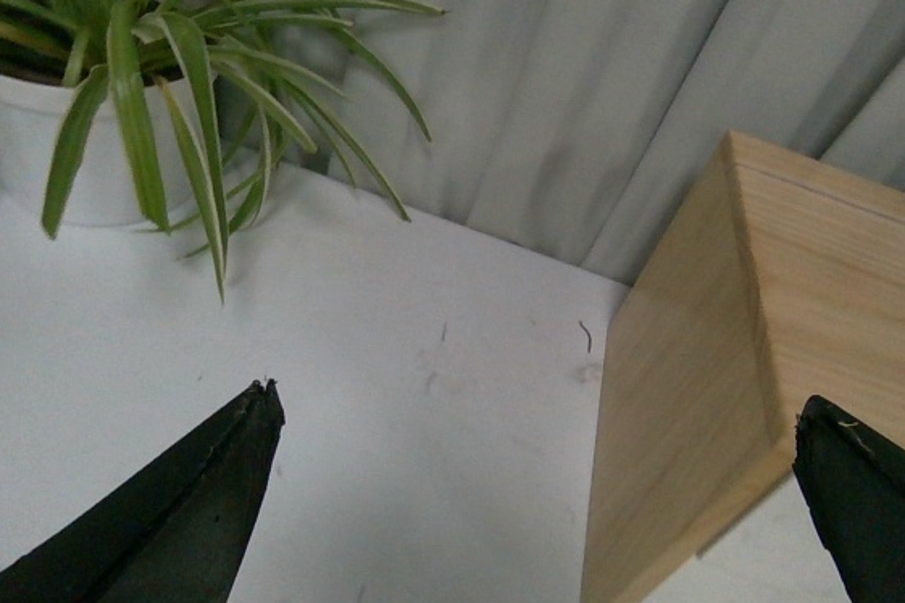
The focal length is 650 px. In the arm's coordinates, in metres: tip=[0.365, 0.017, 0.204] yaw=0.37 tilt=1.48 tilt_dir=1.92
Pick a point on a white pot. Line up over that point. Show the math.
White pot: pixel (16, 112)
Spot straight below the gripper: below the picture
Error right in the picture ~ -0.258 m
Error up in the picture ~ 0.307 m
Picture right, in the arm's axes = (cos(yaw), sin(yaw)) = (cos(0.37), sin(0.37)) = (0.932, 0.362)
Picture up, in the arm's axes = (-sin(yaw), cos(yaw)) = (-0.362, 0.932)
Move = error right * picture right + error up * picture up = -0.258 * (0.932, 0.362) + 0.307 * (-0.362, 0.932) = (-0.352, 0.193) m
Goal = tip + move = (0.365, 0.017) + (-0.352, 0.193) = (0.013, 0.210) m
Distance to move = sqrt((-0.352)**2 + 0.193**2) = 0.401 m
Lined up to begin with (within 0.02 m)? 0.401 >= 0.02, so no
